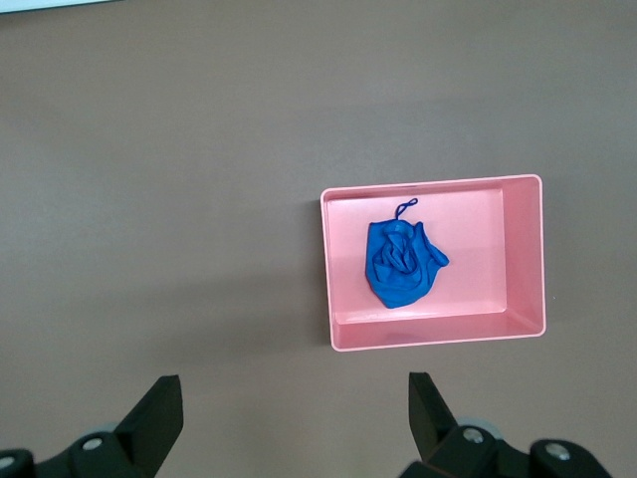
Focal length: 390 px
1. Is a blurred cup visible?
No.
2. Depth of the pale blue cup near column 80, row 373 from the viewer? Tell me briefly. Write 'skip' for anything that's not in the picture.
skip
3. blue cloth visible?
Yes.
